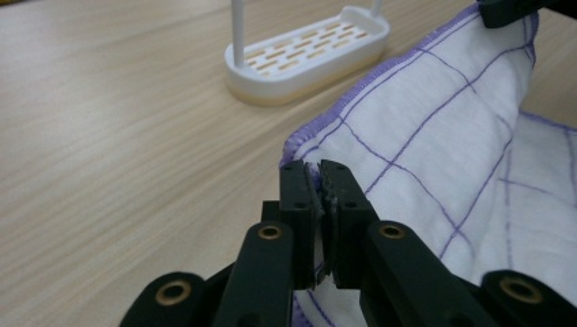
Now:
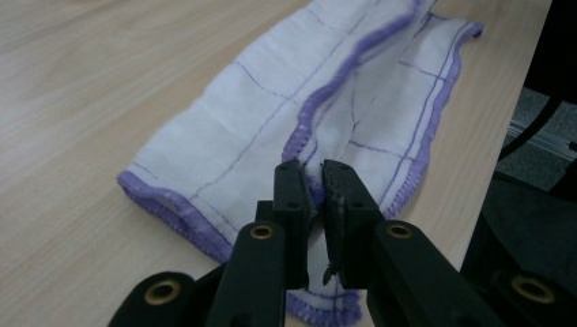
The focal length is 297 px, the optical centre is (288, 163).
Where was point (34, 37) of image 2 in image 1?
[226, 162]
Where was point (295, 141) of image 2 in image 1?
moved
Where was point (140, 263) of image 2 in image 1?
out of view
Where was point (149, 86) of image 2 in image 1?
hidden
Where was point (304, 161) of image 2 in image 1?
moved
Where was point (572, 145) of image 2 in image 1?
out of view
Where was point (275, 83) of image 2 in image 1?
hidden
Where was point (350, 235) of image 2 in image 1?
on the gripper
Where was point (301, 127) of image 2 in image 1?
moved
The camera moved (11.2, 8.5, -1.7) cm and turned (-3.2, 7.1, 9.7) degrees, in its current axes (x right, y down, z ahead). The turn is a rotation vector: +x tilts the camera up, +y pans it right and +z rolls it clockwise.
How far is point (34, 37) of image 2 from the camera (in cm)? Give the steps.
Same point in image 1: (226, 162)
Lens distortion: small
Without the rotation = (226, 162) rotated by (3.2, -7.1, -9.7) degrees = (186, 159)
Shift in x = 186 − 34 = 152 px
Pixels from centre = 186 − 288 = -102 px
Depth = (focal length × move right − pixels from centre × move ahead) / shift = (297 × 11.2 − (-102) × (-1.7)) / 152 = (3326.4 − 173.4) / 152 = 3153 / 152 = 20.7 cm
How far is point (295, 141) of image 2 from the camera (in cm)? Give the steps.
Same point in image 1: it moved, so can't triangulate
Depth ≈ 13.3 cm
